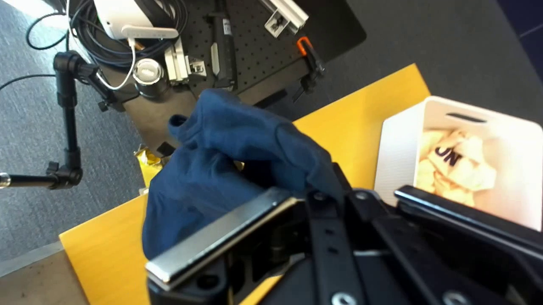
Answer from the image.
### Which one is deeper in the image, the spot at pixel 426,285 or the spot at pixel 393,30?
The spot at pixel 393,30.

### Which object has the greater depth, the spot at pixel 390,120 or the spot at pixel 120,278?
The spot at pixel 390,120.

### Which sits in front relative to the camera, the spot at pixel 518,267 or the spot at pixel 14,150?
The spot at pixel 518,267.

### What's the depth to the spot at pixel 438,34? Measure in cm.
172.8 cm.

### The spot at pixel 518,267 is how far from the spot at pixel 390,120? Measure in cm.
67.6 cm.

